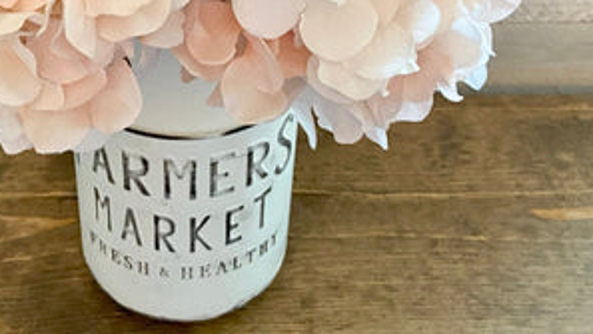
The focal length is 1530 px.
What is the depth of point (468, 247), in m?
0.848
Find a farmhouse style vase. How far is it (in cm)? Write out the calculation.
Location: (186, 203)
Edge pixels: (166, 319), (206, 85)
Size in pixels = sqrt((206 - 166)^2 + (319 - 85)^2) = 237 px
True size: about 11.5 cm
Distance = focal length * true size / size in pixels = 1530 * 11.5 / 237 = 74.2 cm
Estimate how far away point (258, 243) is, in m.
0.767
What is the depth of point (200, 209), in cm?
73.0
